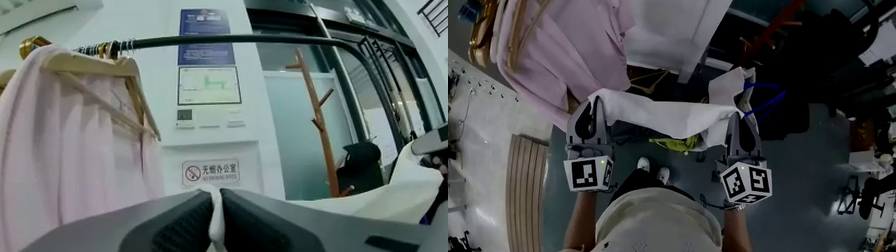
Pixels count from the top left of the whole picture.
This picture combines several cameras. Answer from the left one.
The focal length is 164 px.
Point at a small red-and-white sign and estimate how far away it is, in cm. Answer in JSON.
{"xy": [211, 174], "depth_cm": 69.3}
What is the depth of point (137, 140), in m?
0.399
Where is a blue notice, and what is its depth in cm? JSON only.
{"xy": [204, 54], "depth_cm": 85.4}
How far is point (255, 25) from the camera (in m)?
1.560
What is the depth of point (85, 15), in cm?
95.9
